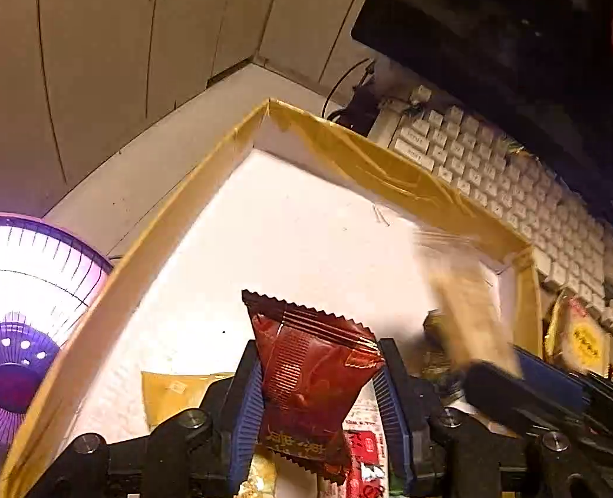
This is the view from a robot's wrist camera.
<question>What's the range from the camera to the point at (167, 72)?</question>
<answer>About 104.9cm.</answer>
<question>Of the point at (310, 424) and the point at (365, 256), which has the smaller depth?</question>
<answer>Should be the point at (310, 424).</answer>
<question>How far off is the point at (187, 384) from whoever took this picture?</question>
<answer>Looks like 14.1cm.</answer>
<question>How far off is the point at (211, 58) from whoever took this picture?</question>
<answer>The point at (211, 58) sits about 122.6cm away.</answer>
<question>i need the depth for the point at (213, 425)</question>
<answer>8.0cm or so.</answer>
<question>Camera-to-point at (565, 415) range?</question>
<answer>9.5cm, roughly.</answer>
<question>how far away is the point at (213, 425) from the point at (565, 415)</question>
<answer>roughly 11.6cm</answer>
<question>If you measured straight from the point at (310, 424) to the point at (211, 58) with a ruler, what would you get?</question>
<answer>About 141.0cm.</answer>
